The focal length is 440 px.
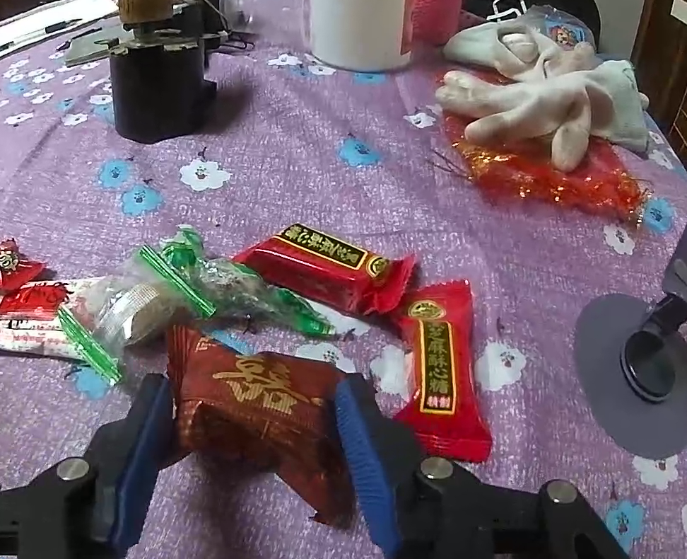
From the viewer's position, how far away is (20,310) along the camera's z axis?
5.44 inches

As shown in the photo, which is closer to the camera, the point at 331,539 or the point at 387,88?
the point at 331,539

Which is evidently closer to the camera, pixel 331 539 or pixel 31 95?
pixel 331 539

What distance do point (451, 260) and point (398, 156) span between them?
0.07m

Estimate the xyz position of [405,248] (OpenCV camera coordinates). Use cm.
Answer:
(2.5, -1.3, 17.7)

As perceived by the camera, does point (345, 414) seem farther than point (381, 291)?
No

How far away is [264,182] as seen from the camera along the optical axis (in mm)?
207

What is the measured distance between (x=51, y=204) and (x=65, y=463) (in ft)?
0.57

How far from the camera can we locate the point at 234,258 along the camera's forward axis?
0.16m

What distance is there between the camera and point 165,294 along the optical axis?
13.7cm

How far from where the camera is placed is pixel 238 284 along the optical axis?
146mm

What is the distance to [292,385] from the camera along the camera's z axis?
0.376 feet

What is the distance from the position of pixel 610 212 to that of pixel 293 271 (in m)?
0.18

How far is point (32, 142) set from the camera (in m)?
0.22

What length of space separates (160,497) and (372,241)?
0.416 ft

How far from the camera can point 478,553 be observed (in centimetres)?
5.9

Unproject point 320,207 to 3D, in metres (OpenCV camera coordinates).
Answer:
(-0.010, -0.033, 0.197)

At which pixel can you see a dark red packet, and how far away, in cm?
[258, 417], 10.5 cm
